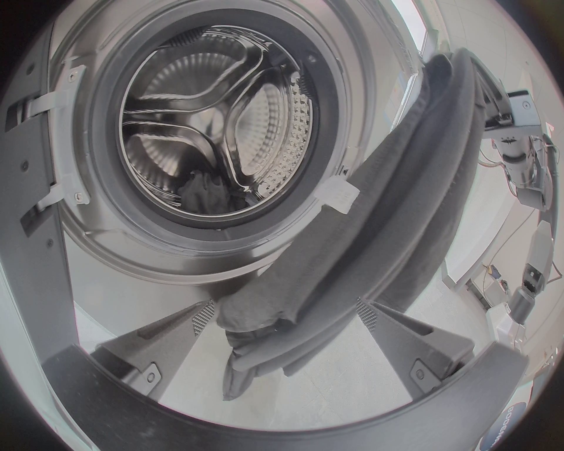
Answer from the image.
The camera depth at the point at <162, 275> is 18.5 centimetres.
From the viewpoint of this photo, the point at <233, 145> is 40.0 centimetres away.
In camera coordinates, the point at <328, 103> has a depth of 18.0 centimetres.
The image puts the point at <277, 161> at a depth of 49.2 centimetres.
